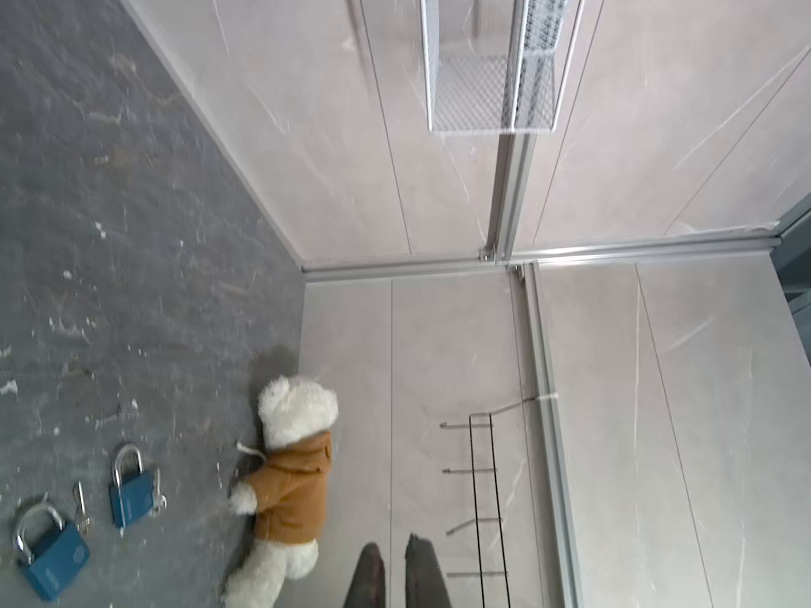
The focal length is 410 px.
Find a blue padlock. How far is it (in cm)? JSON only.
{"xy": [54, 559], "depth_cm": 28.7}
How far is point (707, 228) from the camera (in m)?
0.79
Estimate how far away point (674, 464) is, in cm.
69.7
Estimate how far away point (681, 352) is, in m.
0.76
